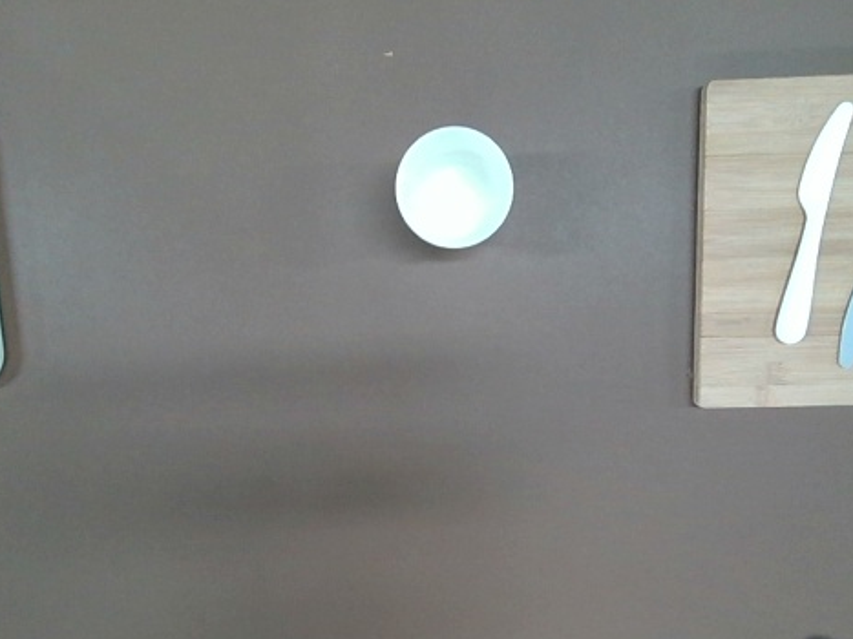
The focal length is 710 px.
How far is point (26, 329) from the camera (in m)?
0.566
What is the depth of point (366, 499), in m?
0.582
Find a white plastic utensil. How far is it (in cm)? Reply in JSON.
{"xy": [813, 192], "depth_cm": 51.3}
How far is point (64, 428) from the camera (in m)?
0.580
